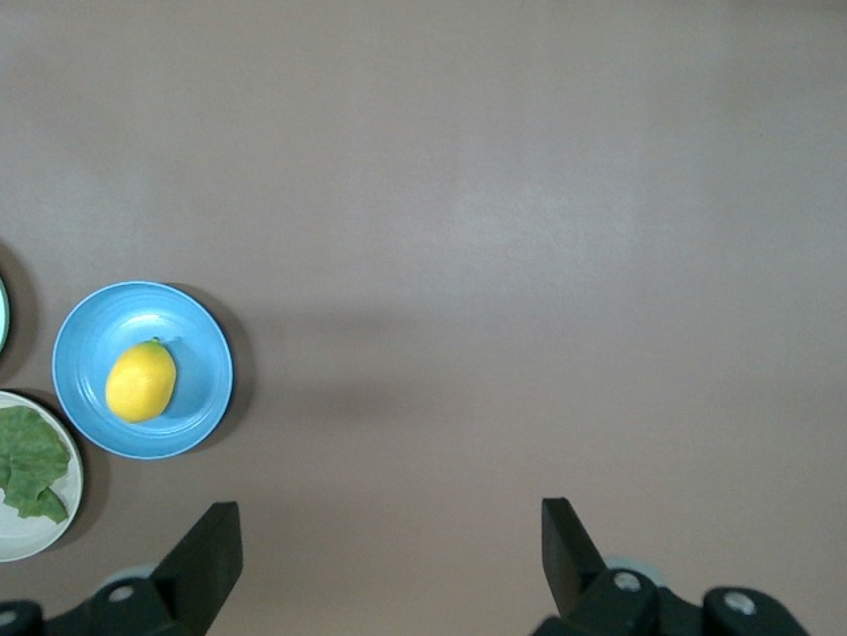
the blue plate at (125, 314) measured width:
0.20 m
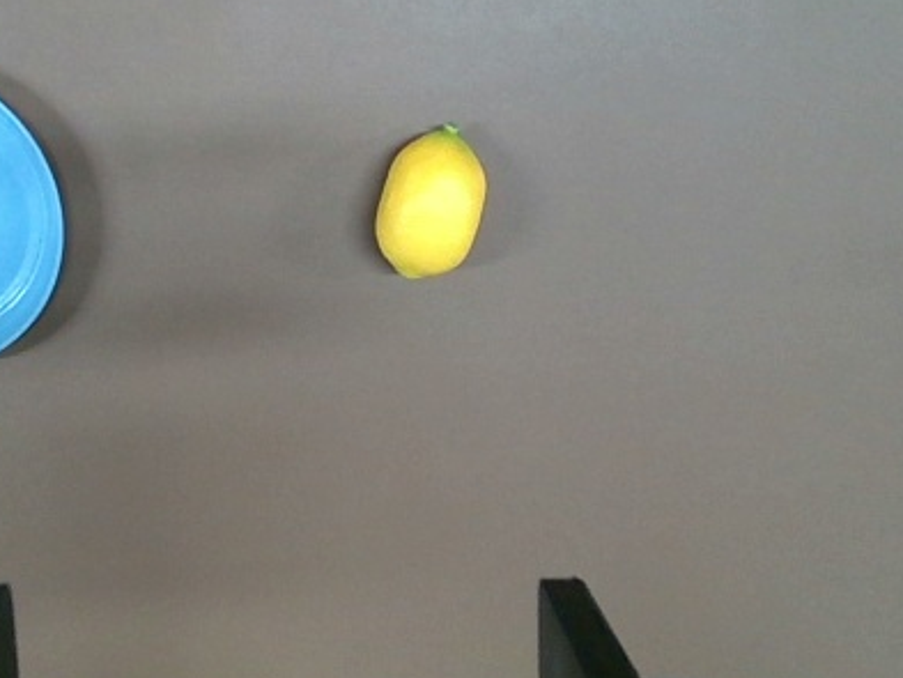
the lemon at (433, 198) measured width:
0.06 m
